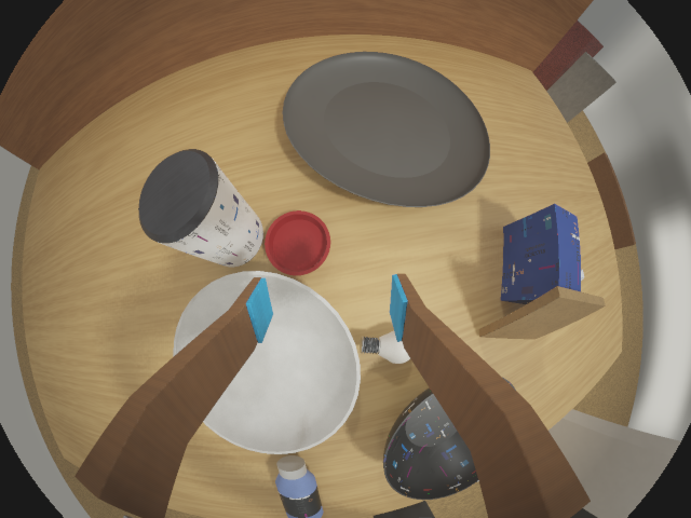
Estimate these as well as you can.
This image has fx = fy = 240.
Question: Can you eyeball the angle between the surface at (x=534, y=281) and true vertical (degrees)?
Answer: 0

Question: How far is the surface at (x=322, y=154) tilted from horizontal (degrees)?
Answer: 24

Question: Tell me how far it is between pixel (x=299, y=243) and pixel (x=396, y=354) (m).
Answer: 0.143

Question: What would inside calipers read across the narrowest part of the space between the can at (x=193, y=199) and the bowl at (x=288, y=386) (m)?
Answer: 0.013

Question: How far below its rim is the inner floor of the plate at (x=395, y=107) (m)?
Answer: 0.029

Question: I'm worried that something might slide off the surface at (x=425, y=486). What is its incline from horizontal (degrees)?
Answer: 67

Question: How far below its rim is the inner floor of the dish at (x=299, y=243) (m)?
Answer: 0.010

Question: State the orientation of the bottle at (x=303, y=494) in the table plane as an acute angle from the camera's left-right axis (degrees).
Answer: 85

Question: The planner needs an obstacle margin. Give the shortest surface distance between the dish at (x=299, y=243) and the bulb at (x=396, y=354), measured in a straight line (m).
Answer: 0.077

